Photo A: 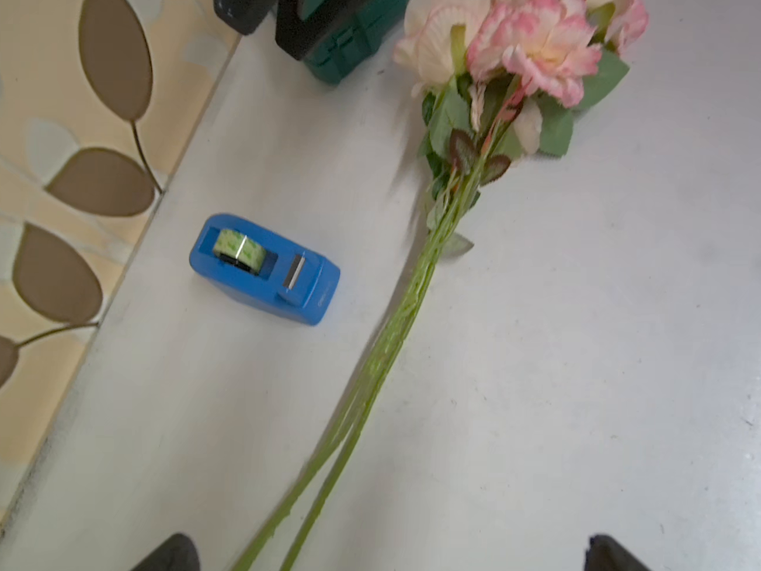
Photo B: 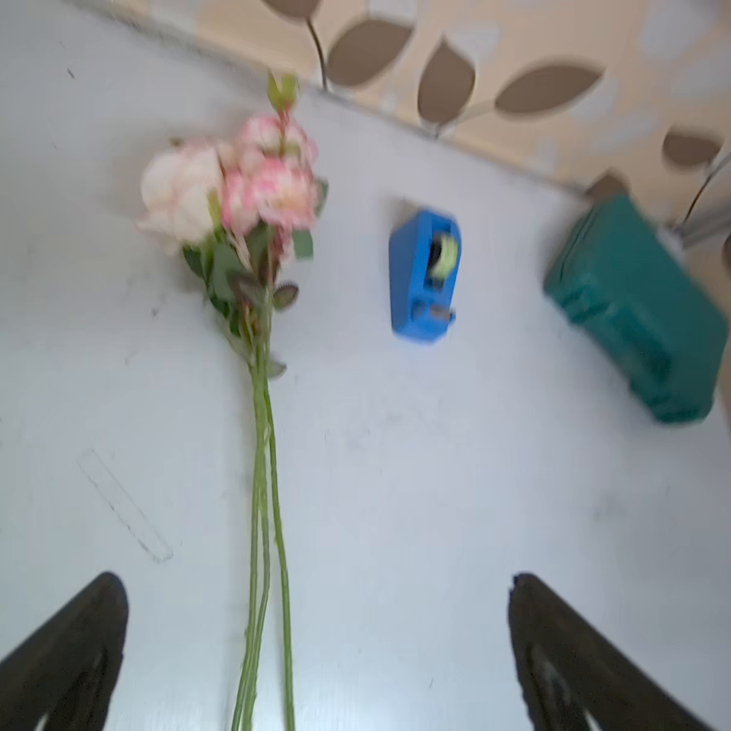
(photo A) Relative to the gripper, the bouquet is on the right.
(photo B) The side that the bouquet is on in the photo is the left.
